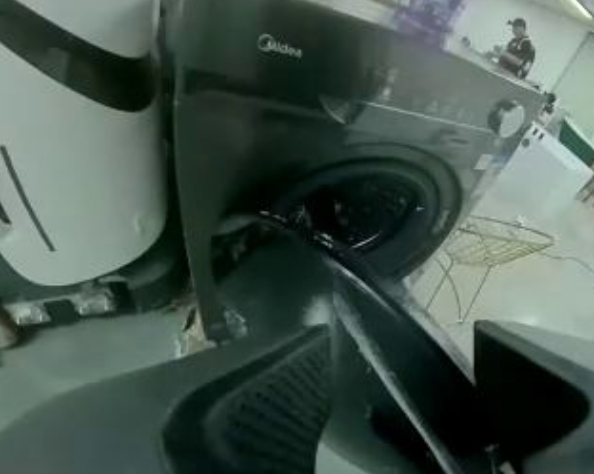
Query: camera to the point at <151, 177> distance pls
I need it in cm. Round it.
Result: 64
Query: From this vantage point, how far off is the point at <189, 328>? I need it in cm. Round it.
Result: 85
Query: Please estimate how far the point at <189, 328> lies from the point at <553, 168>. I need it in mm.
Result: 2891
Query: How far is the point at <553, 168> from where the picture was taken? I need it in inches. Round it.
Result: 73
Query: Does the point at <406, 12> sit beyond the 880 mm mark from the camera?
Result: no
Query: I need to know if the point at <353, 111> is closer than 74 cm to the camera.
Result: yes
